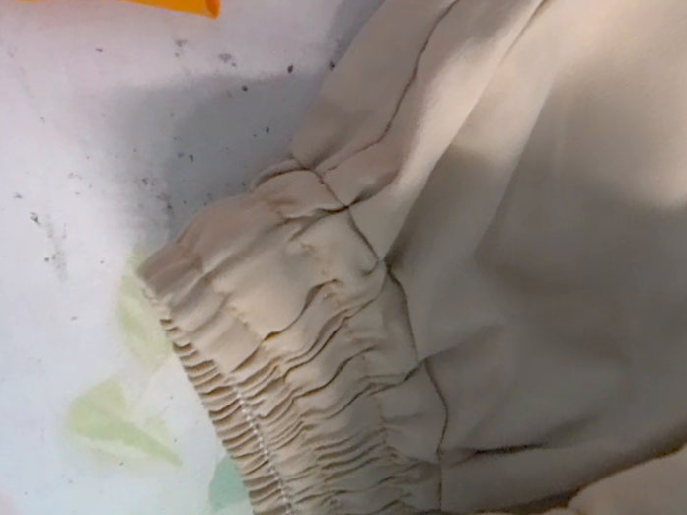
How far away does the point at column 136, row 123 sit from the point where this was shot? About 15.5 centimetres.
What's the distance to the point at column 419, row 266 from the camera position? About 15.3 centimetres.
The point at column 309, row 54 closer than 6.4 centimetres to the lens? No.
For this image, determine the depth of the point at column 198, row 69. About 15.1 centimetres.
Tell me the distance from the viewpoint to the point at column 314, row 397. About 15.9 centimetres.
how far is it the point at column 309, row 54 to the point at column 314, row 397 About 7.2 centimetres.
